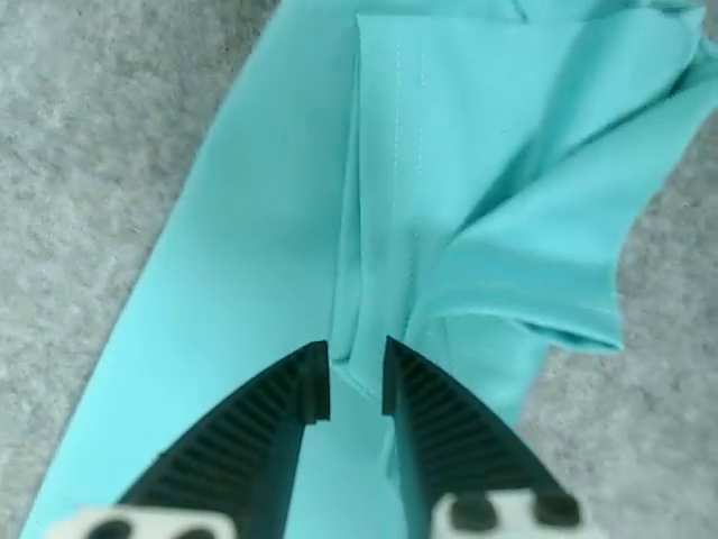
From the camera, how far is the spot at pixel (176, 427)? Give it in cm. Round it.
19
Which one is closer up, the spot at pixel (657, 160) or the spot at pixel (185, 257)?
spot at pixel (657, 160)
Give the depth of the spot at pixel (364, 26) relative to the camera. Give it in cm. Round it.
16
